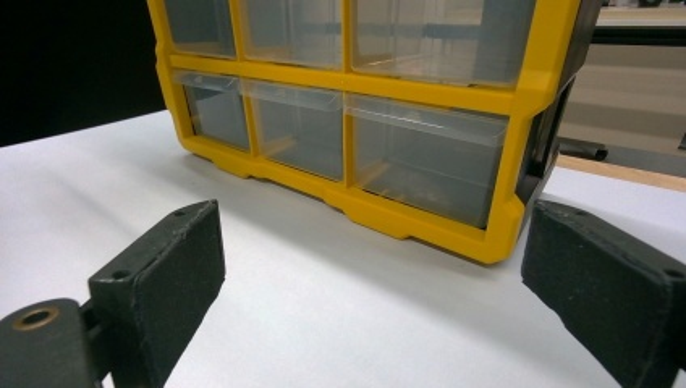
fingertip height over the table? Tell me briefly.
The drop is 10.5 centimeters.
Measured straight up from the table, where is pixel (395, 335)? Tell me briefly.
It's 0.0 centimeters up.
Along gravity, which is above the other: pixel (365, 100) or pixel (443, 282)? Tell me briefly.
Pixel (365, 100) is higher.
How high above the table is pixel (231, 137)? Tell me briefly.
Its height is 3.4 centimeters.
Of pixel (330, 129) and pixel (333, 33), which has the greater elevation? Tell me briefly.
It's pixel (333, 33).
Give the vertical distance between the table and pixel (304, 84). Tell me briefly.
Its height is 10.6 centimeters.
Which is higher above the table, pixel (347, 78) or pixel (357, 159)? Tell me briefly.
Pixel (347, 78) is higher.
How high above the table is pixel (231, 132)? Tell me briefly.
It's 4.0 centimeters up.
